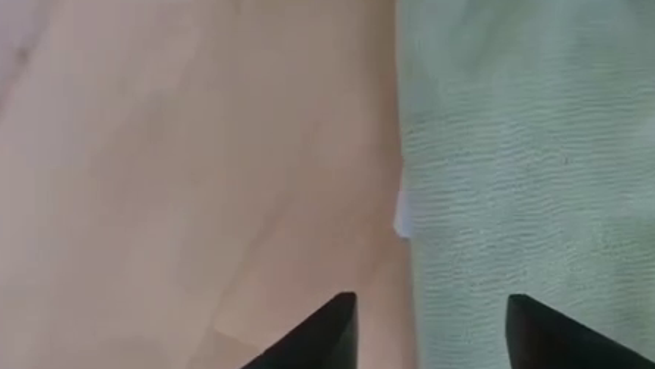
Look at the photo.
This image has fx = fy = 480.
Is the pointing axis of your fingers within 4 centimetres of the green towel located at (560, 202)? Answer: No.
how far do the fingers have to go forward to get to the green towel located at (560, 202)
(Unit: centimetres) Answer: Around 7.5 centimetres forward.
